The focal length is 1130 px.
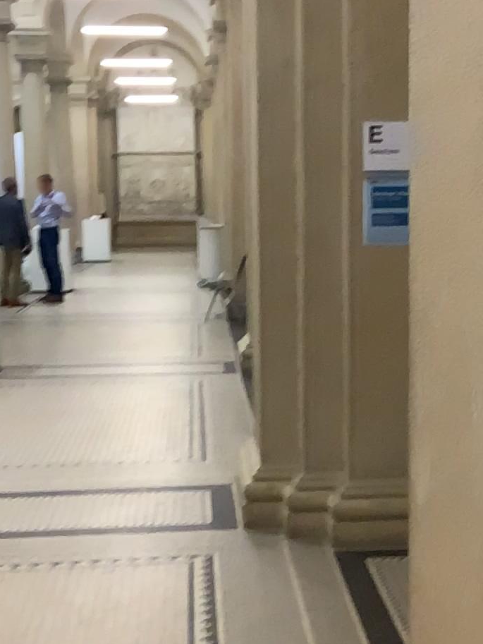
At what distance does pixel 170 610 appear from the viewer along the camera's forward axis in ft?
13.6

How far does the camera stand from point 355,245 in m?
4.80

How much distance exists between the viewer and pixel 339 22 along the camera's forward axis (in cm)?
473

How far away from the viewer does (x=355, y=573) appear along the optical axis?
14.7 feet
